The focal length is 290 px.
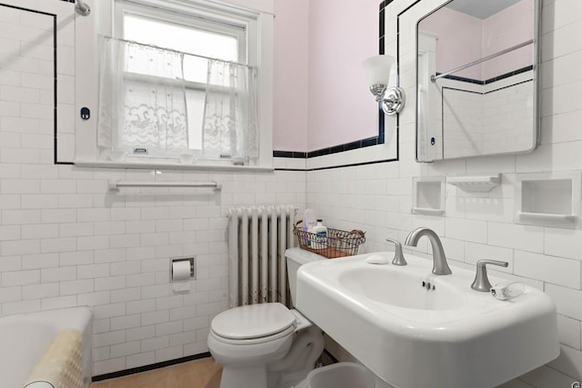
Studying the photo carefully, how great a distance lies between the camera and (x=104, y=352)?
167 cm

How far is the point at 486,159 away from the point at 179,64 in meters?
1.71

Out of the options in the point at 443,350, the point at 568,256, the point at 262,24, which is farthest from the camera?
the point at 262,24

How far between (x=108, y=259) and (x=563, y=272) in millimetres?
1985

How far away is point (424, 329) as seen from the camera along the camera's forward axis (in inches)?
23.6

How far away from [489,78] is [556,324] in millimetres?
759

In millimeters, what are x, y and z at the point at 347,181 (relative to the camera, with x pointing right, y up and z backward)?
(330, 78, -1734)

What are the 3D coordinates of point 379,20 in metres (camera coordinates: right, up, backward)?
(0.46, 0.89, -1.49)

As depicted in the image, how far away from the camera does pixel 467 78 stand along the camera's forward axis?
41.7 inches

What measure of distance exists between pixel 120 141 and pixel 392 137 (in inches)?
59.1

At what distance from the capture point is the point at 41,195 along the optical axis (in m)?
1.53

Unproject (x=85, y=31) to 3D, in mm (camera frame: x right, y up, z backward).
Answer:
(-1130, 897, -1581)

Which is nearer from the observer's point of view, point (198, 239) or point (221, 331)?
point (221, 331)

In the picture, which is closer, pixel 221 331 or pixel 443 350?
pixel 443 350

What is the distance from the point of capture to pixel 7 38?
4.75 ft

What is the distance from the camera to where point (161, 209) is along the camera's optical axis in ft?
5.78

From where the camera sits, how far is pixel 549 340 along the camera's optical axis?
73 centimetres

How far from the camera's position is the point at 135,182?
1.67 metres

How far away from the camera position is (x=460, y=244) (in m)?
1.10

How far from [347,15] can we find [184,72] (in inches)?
41.8

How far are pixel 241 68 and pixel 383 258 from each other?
1.51 meters

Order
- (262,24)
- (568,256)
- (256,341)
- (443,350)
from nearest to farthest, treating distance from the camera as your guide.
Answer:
(443,350) → (568,256) → (256,341) → (262,24)

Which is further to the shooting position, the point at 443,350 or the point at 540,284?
the point at 540,284
